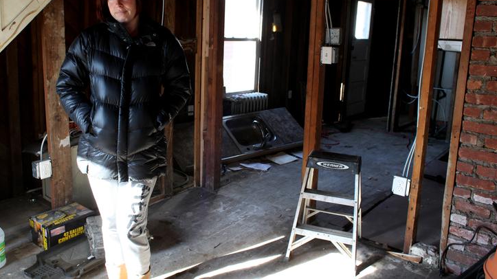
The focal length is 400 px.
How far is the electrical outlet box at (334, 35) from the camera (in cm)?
284.6
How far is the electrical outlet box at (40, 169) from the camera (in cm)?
276.4
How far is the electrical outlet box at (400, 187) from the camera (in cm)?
260.4
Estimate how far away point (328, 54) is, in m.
2.76
